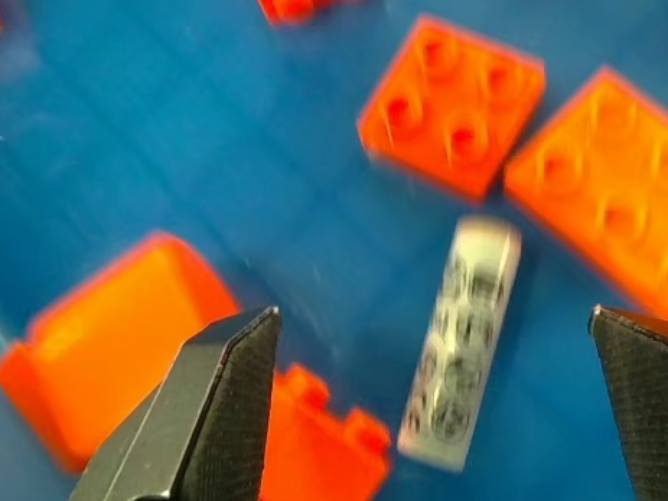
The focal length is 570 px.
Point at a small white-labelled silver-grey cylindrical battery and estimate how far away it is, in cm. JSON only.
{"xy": [460, 344], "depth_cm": 11.5}
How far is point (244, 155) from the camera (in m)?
0.145
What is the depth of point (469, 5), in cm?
14.2
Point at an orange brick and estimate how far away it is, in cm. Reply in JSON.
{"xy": [447, 113], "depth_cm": 12.6}
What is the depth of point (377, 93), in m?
0.141
